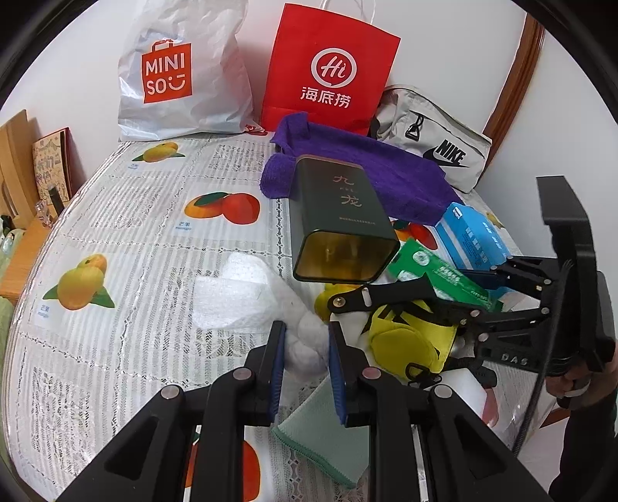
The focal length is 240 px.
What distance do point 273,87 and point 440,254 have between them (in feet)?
1.323

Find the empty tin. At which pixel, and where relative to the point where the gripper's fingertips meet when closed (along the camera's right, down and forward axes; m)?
(340, 220), offset (0.027, -0.070, 0.043)

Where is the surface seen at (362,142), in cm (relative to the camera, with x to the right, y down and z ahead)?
(11.5, -25.2, 41.7)

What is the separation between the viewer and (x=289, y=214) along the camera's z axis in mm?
261

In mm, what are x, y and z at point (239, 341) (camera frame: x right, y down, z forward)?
(-48, 53, 162)

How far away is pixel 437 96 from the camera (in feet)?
1.514

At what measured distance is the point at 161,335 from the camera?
0.481 feet

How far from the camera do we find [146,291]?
0.164 meters

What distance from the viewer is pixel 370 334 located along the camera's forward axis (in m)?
0.166

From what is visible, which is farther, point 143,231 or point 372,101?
point 372,101

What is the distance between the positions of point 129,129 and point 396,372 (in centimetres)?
51.8

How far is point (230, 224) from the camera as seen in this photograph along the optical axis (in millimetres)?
231

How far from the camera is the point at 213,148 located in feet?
1.057

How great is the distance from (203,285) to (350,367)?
0.095 metres

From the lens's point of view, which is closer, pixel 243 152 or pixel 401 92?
pixel 243 152

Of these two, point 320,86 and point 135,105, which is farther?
point 320,86

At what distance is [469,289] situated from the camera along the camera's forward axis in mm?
182

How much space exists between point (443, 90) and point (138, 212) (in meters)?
0.766
